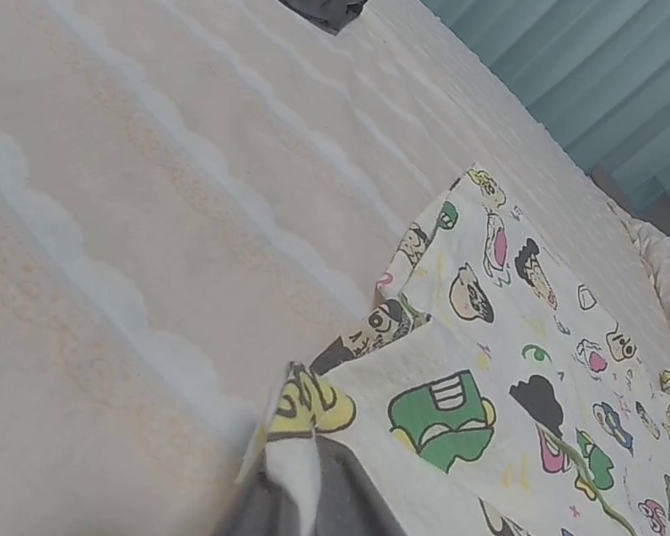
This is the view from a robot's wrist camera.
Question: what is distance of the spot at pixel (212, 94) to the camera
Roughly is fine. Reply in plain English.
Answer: The camera is 201 millimetres from the spot at pixel (212, 94).

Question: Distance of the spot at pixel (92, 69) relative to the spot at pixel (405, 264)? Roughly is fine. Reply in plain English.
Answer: roughly 174 millimetres

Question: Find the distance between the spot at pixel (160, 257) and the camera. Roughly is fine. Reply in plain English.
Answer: 137 millimetres.

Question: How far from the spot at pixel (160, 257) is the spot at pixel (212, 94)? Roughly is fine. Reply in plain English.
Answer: It comes to 106 millimetres.

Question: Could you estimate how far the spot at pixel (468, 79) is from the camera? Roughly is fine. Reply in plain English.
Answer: 744 millimetres from the camera.

